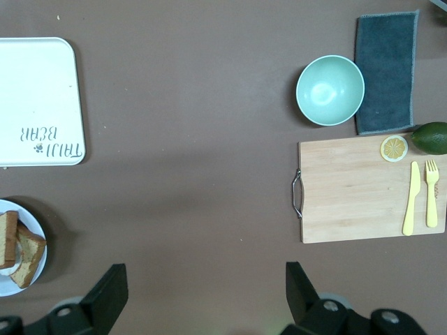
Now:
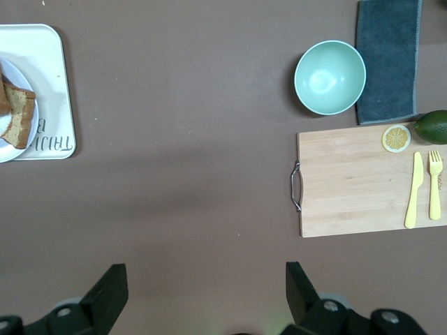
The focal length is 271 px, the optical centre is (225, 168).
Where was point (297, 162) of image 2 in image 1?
[299, 171]
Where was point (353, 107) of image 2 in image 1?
[352, 118]
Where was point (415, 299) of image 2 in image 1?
[413, 304]
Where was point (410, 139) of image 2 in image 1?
[407, 149]
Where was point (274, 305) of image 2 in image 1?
[275, 309]
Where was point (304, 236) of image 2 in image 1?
[304, 242]
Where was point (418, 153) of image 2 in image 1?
[414, 163]
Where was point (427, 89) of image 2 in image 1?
[424, 101]
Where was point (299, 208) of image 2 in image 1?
[300, 214]
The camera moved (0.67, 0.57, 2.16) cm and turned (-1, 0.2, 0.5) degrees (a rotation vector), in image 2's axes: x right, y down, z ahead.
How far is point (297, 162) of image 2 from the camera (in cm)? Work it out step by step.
Same point in image 1: (299, 171)
Lens distortion: small
Corrected for the turn = (299, 171) rotated by (1, -0.2, -0.5) degrees = (298, 166)
Shift in y = 166 - 162 = 4 px, too small to triangulate
Depth by eye: about 57.2 cm
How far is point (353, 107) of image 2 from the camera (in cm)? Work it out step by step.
Same point in image 1: (352, 118)
Lens distortion: small
Corrected for the turn = (352, 118) rotated by (1, -0.2, -0.5) degrees = (351, 112)
Shift in y = 112 - 107 = 5 px, too small to triangulate
Depth by eye: about 55.8 cm
